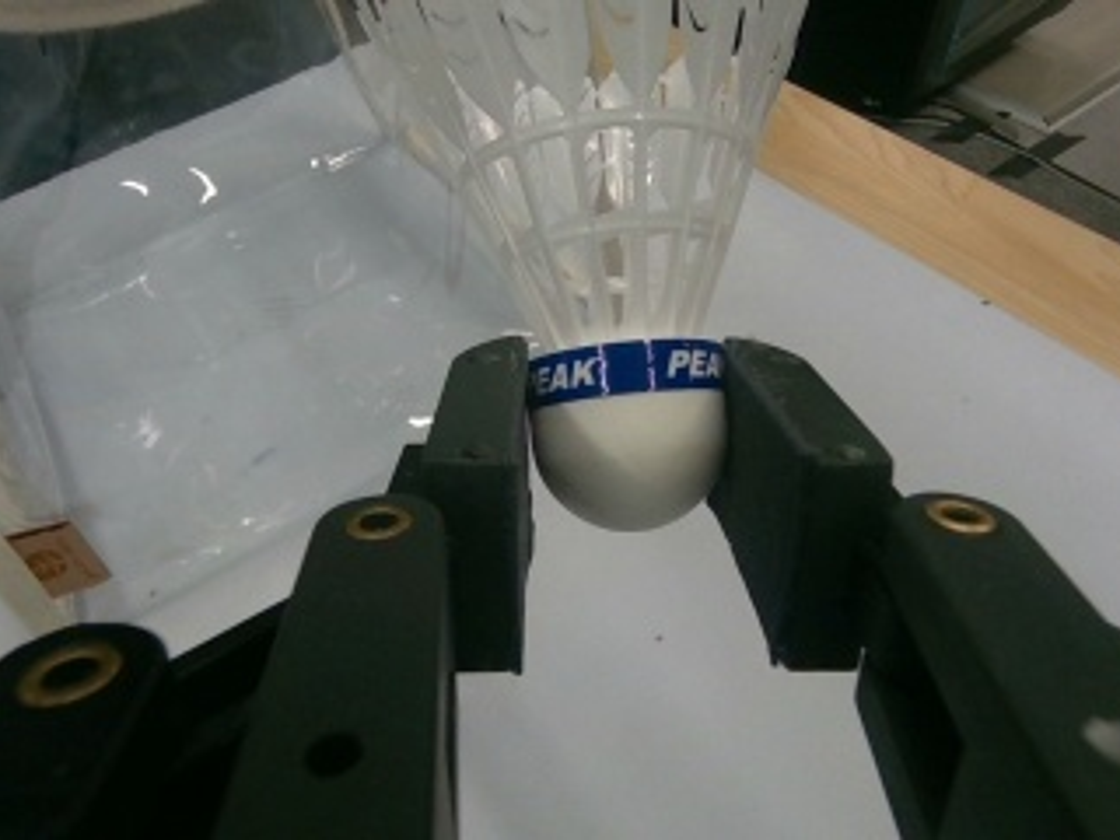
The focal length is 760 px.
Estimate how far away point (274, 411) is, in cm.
31.7
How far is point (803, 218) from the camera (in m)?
0.367
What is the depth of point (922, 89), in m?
1.520
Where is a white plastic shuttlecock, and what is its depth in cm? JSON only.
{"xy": [582, 110], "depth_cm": 9.5}
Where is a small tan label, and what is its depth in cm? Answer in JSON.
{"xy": [54, 547], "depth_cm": 23.2}
